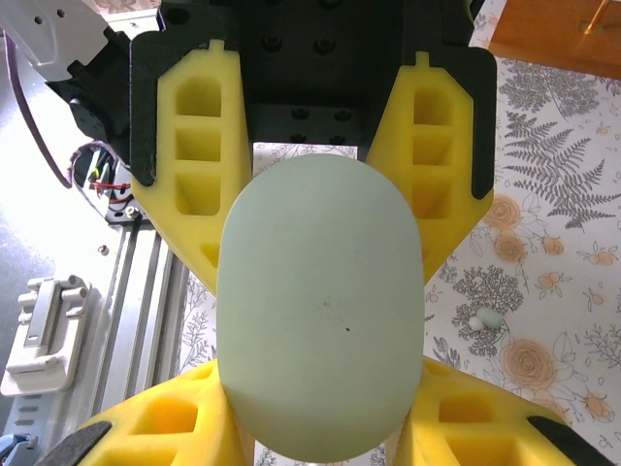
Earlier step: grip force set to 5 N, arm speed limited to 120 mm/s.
Work out how far the point at <357, 410> is from the camera's viewpoint. Around 69 millimeters
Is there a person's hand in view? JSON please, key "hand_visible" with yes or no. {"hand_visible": "no"}
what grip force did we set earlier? 5 N
I'd like the distance from the camera to the spot located at <319, 311>. Around 70 millimeters
So how much further back is the point at <556, 141> than the point at <435, 42>, then? Around 316 millimeters
So how far away from us is the point at <295, 361> in this picture? Around 69 millimeters
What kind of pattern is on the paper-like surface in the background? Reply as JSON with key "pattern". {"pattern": "flowers and fern leaves"}
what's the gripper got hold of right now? a smooth, pale green rounded object
